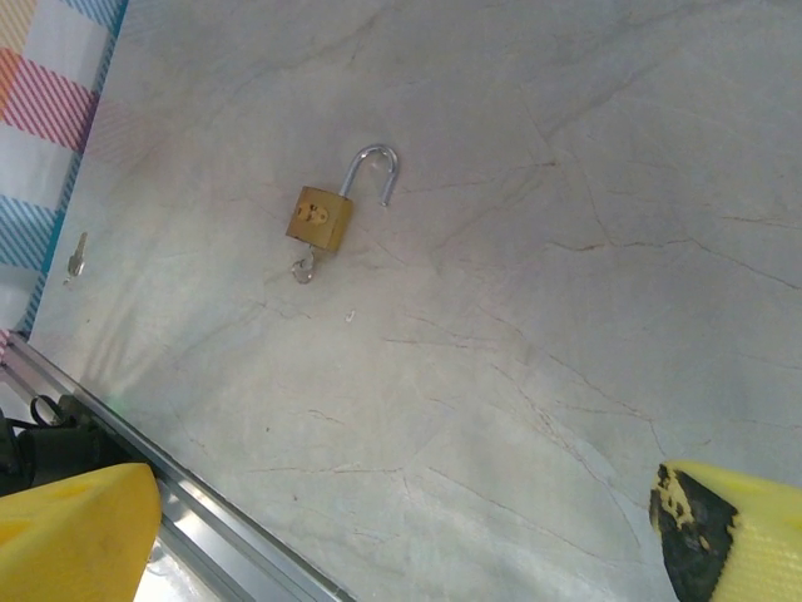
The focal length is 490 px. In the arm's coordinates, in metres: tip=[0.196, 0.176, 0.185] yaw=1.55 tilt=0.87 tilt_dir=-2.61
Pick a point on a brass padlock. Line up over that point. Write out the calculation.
Brass padlock: at (321, 216)
Going straight down, the gripper lands at: (595, 450)
Error right in the picture: about -0.163 m
Error up in the picture: about 0.156 m
Picture right, in the arm's axes = (cos(yaw), sin(yaw)) = (cos(1.55), sin(1.55)) = (0.021, 1.000)
Picture up, in the arm's axes = (-sin(yaw), cos(yaw)) = (-1.000, 0.021)
Move = error right * picture right + error up * picture up = -0.163 * (0.021, 1.000) + 0.156 * (-1.000, 0.021) = (-0.159, -0.160) m
Goal = tip + move = (0.196, 0.176) + (-0.159, -0.160) = (0.037, 0.016) m
Distance to move = sqrt((-0.159)^2 + (-0.160)^2) = 0.226 m
Lined up before the move (within 0.02 m)? 0.226 >= 0.02, so no
